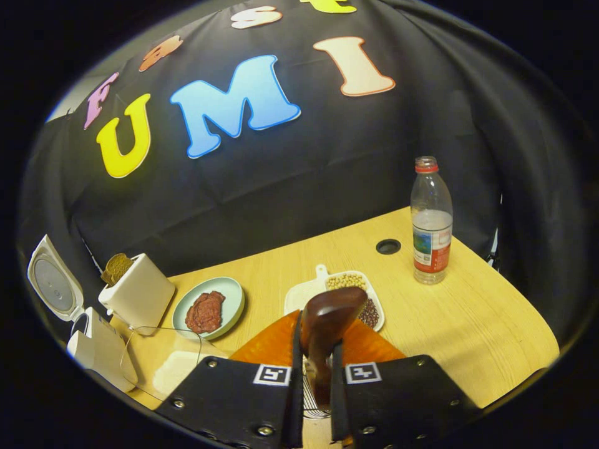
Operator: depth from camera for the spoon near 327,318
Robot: 3.0in
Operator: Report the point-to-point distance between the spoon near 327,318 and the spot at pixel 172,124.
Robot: 26.0in
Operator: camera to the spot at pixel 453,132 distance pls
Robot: 15.2in
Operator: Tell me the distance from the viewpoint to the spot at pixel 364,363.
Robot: 2.8in
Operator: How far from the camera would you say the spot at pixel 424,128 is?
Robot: 16.9in
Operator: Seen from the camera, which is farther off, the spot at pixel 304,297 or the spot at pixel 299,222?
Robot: the spot at pixel 299,222
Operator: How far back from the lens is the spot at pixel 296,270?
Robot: 16.6in
